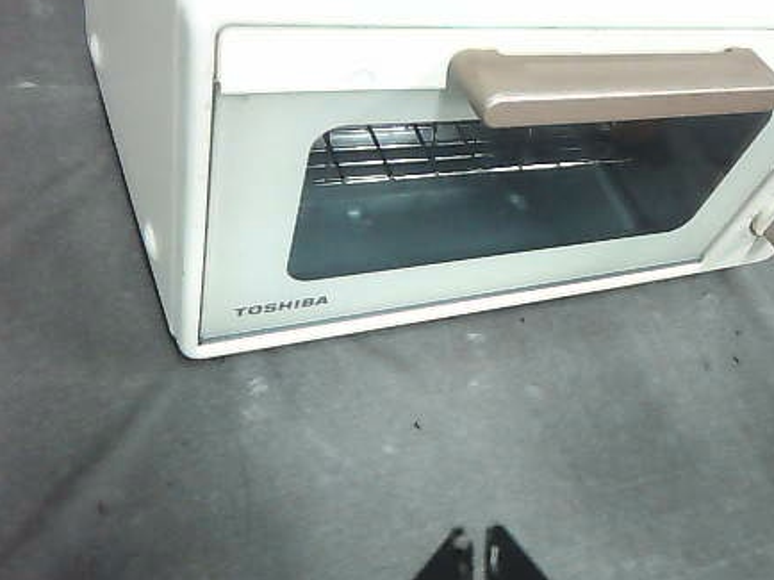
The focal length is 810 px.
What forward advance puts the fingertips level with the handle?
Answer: 173 mm
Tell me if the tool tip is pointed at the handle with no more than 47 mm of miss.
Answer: nope
